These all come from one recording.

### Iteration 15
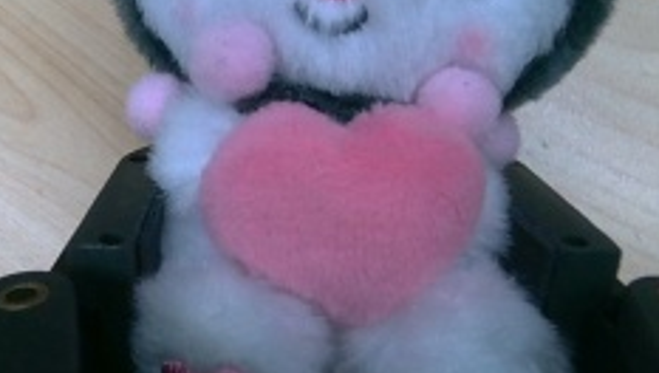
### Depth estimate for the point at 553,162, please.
Estimated at 171 millimeters.

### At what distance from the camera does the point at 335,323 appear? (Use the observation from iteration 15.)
75 millimeters from the camera.


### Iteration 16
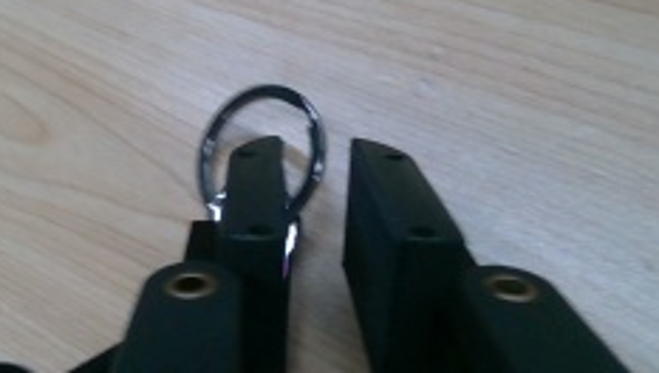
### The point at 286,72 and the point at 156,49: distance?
Looks like 33 millimeters.

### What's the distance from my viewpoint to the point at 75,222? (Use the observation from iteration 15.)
Somewhere near 164 millimeters.

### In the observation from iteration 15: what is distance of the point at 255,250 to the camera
Approximately 73 millimeters.


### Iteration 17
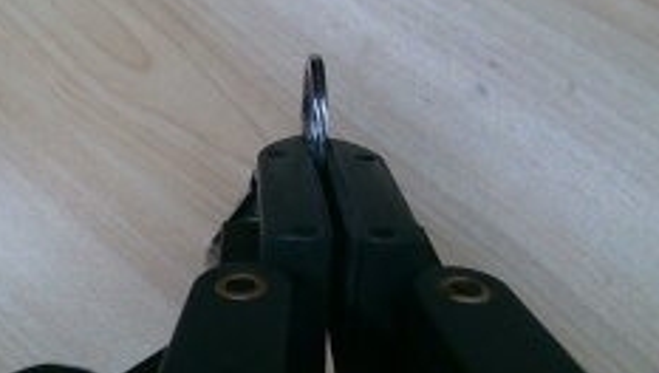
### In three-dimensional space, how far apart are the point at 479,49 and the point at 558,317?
That's roughly 68 millimeters.

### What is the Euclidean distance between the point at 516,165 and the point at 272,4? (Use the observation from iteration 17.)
Straight line: 75 millimeters.

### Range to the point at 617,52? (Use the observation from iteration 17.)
162 millimeters from the camera.

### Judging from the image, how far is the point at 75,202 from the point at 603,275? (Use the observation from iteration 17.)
I get 131 millimeters.

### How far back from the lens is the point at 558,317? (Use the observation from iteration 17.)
The camera is 151 millimeters from the point at 558,317.

